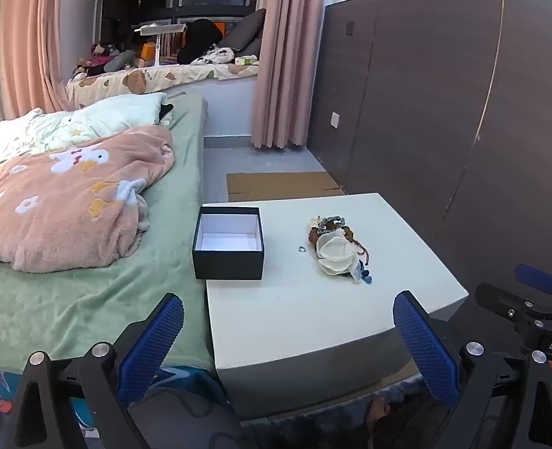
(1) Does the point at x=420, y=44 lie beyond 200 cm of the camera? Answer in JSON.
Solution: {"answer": false}
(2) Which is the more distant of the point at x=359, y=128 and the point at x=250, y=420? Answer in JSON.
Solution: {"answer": "point at x=359, y=128"}
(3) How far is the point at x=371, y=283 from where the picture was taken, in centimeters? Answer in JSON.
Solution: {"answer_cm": 41.3}
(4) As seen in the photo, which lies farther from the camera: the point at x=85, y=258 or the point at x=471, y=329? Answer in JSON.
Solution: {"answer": "point at x=471, y=329"}
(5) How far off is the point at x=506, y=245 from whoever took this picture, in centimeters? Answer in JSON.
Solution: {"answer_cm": 55.6}
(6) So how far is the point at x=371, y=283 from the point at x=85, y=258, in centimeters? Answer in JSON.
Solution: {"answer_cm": 48.8}
